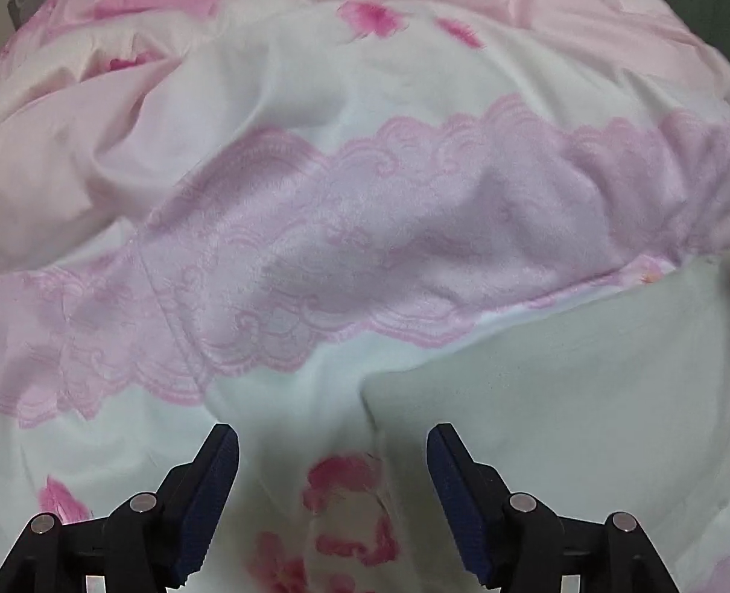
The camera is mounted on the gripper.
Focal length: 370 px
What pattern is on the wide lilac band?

Lace-like swirls with scalloped edges

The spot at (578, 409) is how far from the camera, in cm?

16.5 centimeters

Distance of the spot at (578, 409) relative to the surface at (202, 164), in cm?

22.6 centimeters

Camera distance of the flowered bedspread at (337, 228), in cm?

16.6 centimeters

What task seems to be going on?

The gripper seems to be about to handle or fold a plain pale cloth on a bed.

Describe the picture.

A black two-fingered gripper hovers over rumpled white and pink floral bedding with a lilac band, with a plain pale grey-green cloth lying on it at the right.

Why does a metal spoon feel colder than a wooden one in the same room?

Metal conducts heat away from your hand faster than wood does.

